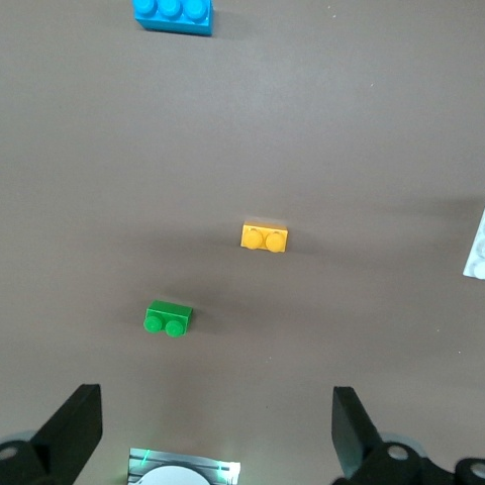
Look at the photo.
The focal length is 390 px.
Prompt: Should a gripper that must stay clear of the green brick near column 170, row 317 avoid moving left from the small orange-yellow plastic two-stud block near column 259, row 236, as seen by the camera?
Response: yes

Prompt: Suppose the small orange-yellow plastic two-stud block near column 259, row 236 stays put and the green brick near column 170, row 317 gets nudged away from it. Seen from the camera, does the green brick near column 170, row 317 slide left or right?
Response: left

